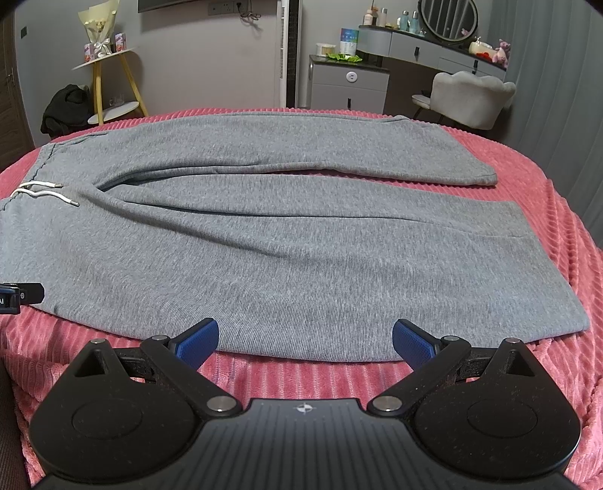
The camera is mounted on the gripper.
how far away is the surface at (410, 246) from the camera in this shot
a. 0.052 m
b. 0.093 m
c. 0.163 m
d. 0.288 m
d
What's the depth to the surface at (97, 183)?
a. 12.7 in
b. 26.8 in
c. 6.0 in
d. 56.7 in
a
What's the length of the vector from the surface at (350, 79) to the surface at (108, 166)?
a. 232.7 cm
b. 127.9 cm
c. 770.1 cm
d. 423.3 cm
b
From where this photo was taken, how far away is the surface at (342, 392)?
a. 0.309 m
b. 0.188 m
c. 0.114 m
b
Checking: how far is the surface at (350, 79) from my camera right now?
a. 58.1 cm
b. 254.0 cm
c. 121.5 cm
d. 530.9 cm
c
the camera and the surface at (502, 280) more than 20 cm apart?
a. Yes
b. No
a
